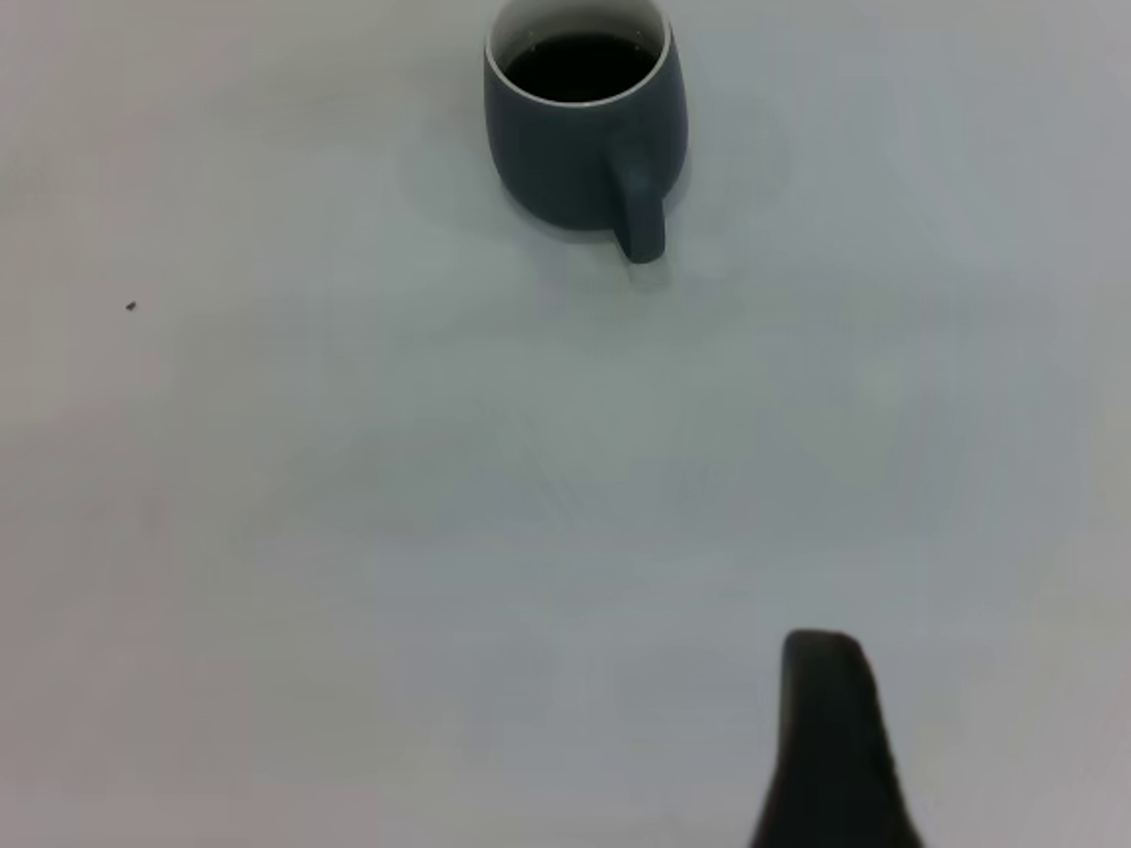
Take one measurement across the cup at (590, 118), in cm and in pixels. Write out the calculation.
Actual size: about 9.3 cm
Opposite edges: (486, 118), (685, 118)
Size in pixels = 685 - 486 = 199 px
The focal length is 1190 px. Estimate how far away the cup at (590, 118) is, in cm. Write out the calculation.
Depth = focal length * actual size / size in pixels = 1190 * 9.3 / 199 = 55.6 cm
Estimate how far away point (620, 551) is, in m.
0.507
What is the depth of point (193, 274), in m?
0.573
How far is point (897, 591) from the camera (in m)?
0.500
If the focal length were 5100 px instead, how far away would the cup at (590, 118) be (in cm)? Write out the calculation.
Depth = focal length * actual size / size in pixels = 5100 * 9.3 / 199 = 238.3 cm
